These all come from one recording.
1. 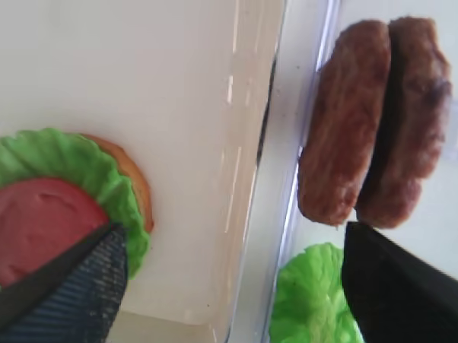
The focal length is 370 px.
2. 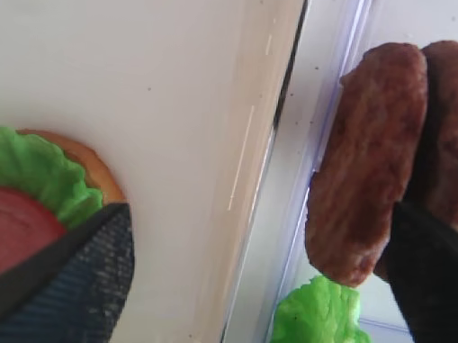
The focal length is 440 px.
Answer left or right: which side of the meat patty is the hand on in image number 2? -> Left
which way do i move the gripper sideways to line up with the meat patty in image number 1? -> Right
